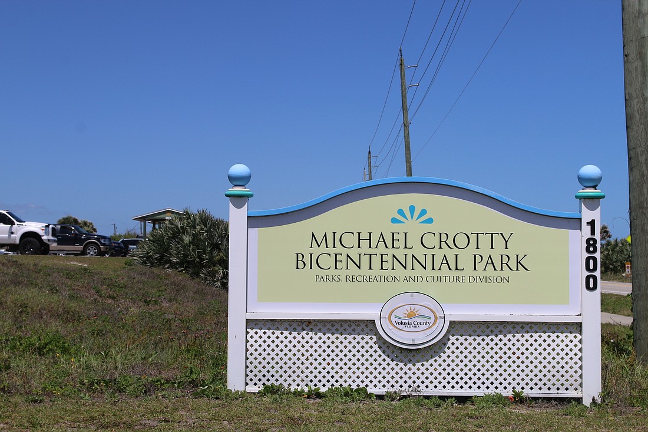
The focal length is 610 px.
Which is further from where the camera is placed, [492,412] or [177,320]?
[177,320]

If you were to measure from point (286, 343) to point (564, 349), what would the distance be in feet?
10.1

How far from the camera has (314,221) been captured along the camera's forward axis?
22.8ft

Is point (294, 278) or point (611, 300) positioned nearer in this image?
point (294, 278)

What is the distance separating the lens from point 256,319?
22.4 ft

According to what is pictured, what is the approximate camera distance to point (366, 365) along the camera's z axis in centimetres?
680

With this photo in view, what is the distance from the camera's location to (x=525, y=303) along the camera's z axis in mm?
6785

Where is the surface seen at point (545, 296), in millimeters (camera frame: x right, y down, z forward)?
(2439, 883, 6770)

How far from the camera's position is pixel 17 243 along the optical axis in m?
23.1

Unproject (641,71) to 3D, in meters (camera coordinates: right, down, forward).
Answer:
(3.87, -1.76, 7.47)

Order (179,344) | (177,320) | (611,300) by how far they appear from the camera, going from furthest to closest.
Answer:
(611,300) → (177,320) → (179,344)

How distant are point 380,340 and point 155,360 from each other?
316cm

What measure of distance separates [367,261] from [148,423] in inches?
111

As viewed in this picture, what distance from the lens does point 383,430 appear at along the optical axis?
539cm

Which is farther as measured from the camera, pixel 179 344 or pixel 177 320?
pixel 177 320

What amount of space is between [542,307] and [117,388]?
4778 mm

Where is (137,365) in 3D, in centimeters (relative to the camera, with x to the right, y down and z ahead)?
(-229, 184, 755)

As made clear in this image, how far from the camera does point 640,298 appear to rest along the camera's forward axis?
7441 millimetres

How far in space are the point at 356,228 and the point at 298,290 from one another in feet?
3.13

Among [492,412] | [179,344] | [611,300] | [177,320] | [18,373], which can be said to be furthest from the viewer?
[611,300]

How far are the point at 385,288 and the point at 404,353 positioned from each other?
2.48ft

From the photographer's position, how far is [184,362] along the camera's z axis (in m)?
8.33

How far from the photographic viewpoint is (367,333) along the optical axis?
6.83 m
